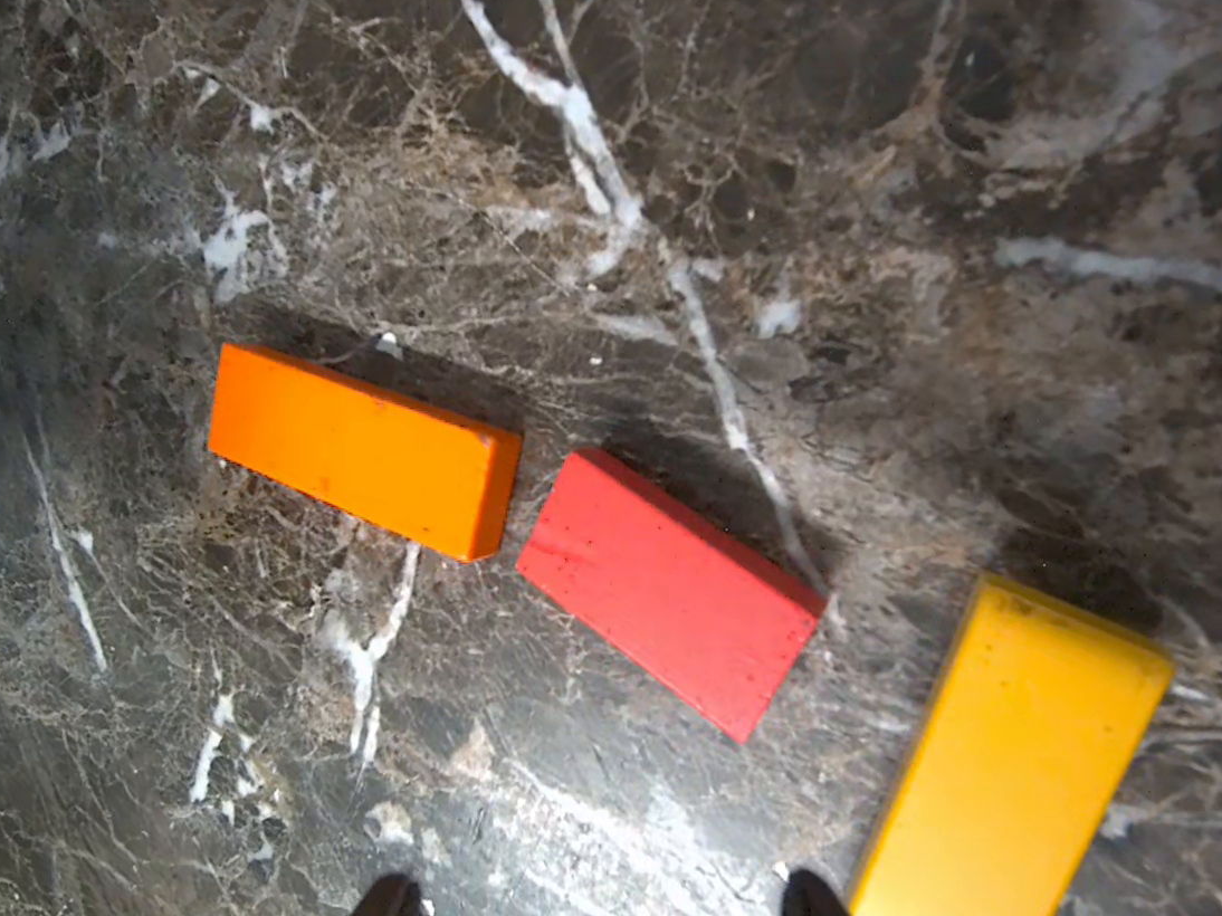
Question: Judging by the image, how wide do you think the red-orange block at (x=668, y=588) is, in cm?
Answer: 3.1 centimetres

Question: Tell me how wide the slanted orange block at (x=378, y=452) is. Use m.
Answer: 0.030 metres

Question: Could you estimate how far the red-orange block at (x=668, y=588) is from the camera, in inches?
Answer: 6.1 inches

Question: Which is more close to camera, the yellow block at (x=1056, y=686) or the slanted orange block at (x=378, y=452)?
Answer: the yellow block

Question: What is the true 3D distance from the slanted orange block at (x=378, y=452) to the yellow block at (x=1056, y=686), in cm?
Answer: 14.7 centimetres

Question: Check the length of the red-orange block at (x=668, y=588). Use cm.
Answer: 5.9 centimetres

